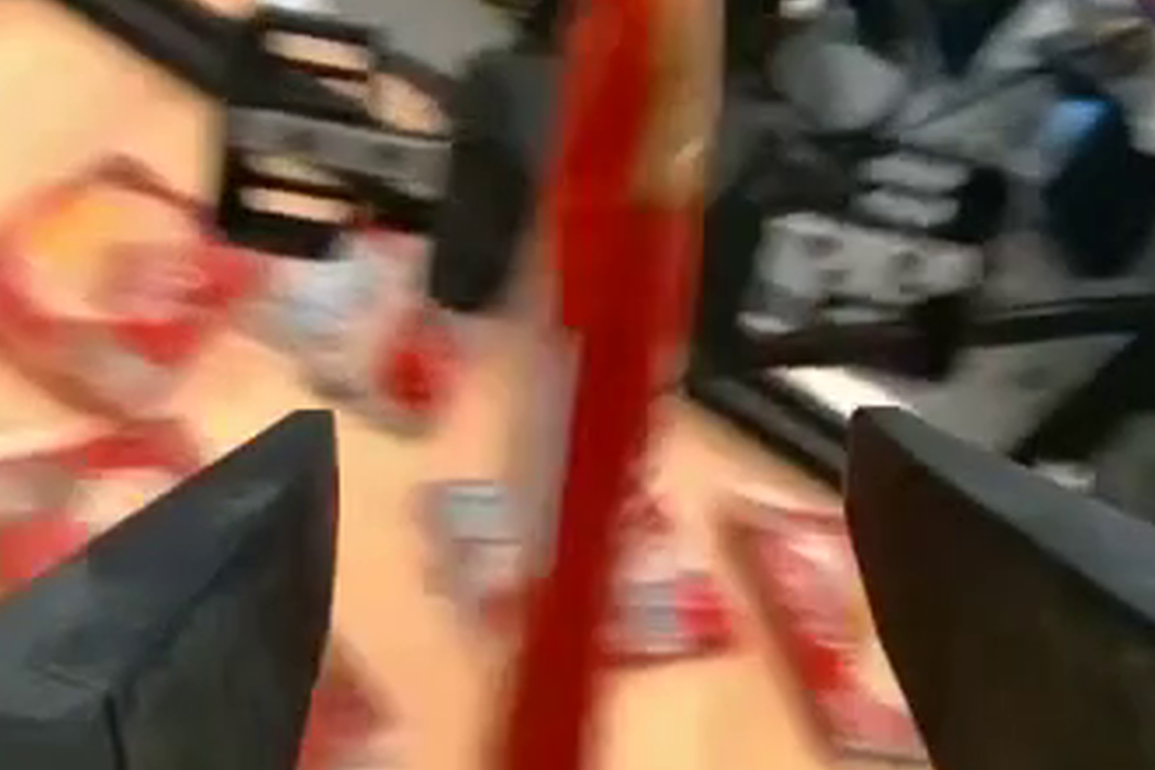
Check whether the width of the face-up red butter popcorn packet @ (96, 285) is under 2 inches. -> No
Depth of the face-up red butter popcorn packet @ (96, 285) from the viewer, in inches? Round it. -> Looks like 20 inches.
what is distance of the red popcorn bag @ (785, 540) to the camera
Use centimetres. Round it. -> Approximately 66 centimetres.
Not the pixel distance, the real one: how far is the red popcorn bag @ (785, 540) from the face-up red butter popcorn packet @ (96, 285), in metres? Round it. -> Somewhere around 0.41 metres.
